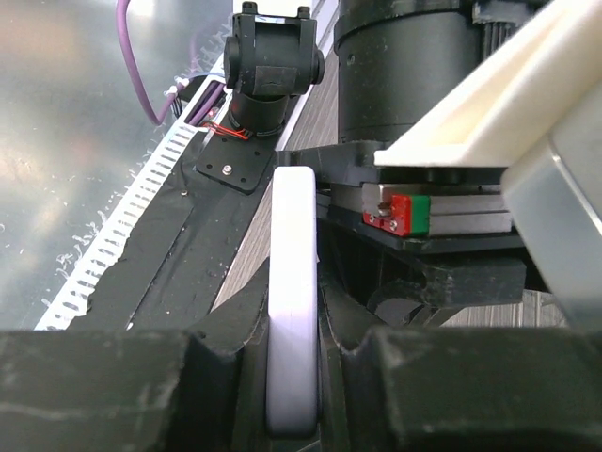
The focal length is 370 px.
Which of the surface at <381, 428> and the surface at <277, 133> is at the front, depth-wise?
the surface at <381, 428>
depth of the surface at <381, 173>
0.078 metres
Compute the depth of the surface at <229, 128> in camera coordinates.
0.428 metres
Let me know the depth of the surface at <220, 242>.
0.375 metres
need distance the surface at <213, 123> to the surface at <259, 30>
0.145 metres
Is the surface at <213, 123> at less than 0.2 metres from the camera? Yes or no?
no
